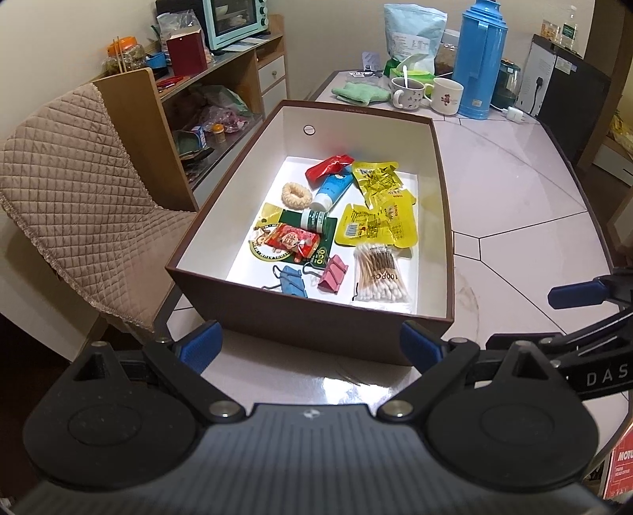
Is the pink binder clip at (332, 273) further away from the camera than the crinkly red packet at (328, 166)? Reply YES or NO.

NO

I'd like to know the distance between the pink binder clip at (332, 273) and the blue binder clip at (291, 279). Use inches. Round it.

2 inches

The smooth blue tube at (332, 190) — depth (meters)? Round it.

0.42 meters

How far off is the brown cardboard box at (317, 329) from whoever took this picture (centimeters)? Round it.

25 centimeters

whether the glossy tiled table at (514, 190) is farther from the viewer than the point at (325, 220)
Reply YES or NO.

YES

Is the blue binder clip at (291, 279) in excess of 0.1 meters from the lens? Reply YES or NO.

YES

